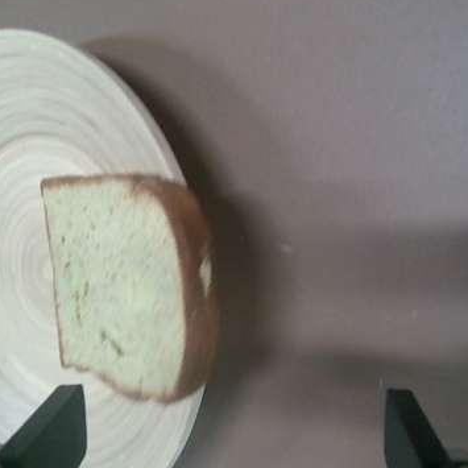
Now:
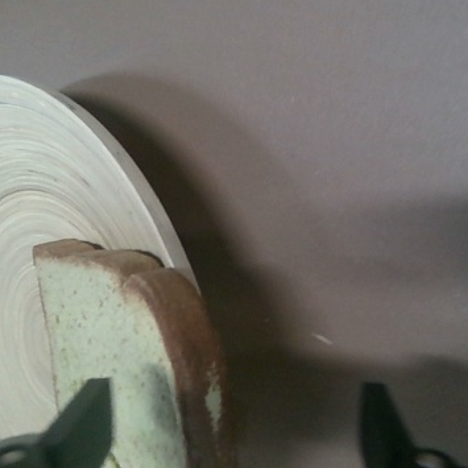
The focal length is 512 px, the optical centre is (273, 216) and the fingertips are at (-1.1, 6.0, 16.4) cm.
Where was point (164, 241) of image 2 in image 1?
[166, 160]
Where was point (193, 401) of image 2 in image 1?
[190, 270]
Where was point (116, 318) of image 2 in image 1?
[126, 218]
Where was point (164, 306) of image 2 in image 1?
[169, 199]
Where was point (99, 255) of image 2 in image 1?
[108, 175]
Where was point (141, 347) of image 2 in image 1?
[148, 235]
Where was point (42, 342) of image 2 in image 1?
[41, 269]
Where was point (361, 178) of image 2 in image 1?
[319, 118]
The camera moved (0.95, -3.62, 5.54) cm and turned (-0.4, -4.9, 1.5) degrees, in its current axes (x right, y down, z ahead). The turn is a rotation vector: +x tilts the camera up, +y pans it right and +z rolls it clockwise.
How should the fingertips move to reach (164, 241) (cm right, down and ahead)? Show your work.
Same point in image 1: (166, 160)
Lens distortion: small
Without the rotation = (166, 160) rotated by (0.4, 4.9, -1.5) degrees = (209, 159)
Parallax in y = 159 - 241 = -82 px
Pixels from centre = 159 - 216 = -57 px
Depth = (focal length × move down - pixels from centre × move ahead) / parallax = (512 × (-3.62) - (-57) × 5.54) / (-82) = (-1853.44 - (-315.78)) / (-82) = -1537.66 / (-82) = 18.8 cm
Right of the camera = (x - centre x) × depth / focal length = (164 - 273) × 18.8 / 512 = -4.0 cm
Down from the camera = (y - centre y) × depth / focal length = (241 - 216) × 18.8 / 512 = 0.9 cm
From the fingertips = (right, down, depth) - fingertips = (-4.0, 0.9, 18.8) - (-1.1, 6.0, 16.4) = (-2.9, -5.1, 2.4) cm
Would closing now pinch that exact spot? no
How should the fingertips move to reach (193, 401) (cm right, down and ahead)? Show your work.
Same point in image 1: (190, 270)
Lens distortion: small
Without the rotation = (190, 270) rotated by (0.4, 4.9, -1.5) degrees = (236, 267)
Parallax in y = 267 - 401 = -134 px
Pixels from centre = 267 - 216 = 51 px
Depth = (focal length × move down - pixels from centre × move ahead) / parallax = (512 × (-3.62) - 51 × 5.54) / (-134) = (-1853.44 - 282.54) / (-134) = -2135.98 / (-134) = 15.9 cm
Right of the camera = (x - centre x) × depth / focal length = (193 - 273) × 15.9 / 512 = -2.5 cm
Down from the camera = (y - centre y) × depth / focal length = (401 - 216) × 15.9 / 512 = 5.7 cm
From the fingertips = (right, down, depth) - fingertips = (-2.5, 5.7, 15.9) - (-1.1, 6.0, 16.4) = (-1.4, -0.3, -0.5) cm
Would closing now pinch that exact spot? yes
